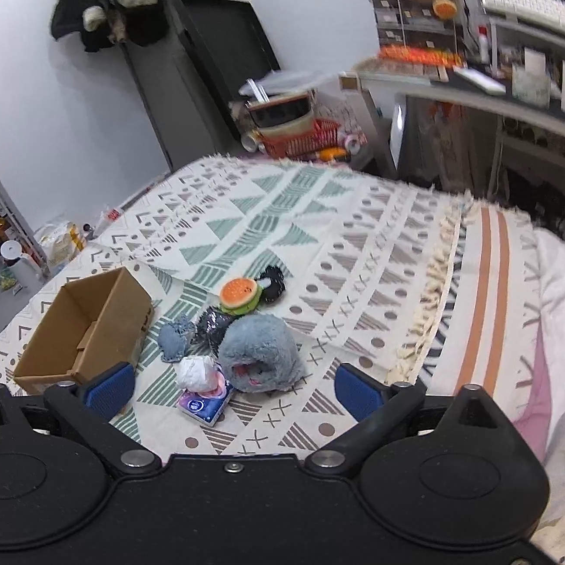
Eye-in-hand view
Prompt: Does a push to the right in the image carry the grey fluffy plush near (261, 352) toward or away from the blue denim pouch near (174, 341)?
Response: away from

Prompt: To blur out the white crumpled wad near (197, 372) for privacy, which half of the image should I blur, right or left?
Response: left

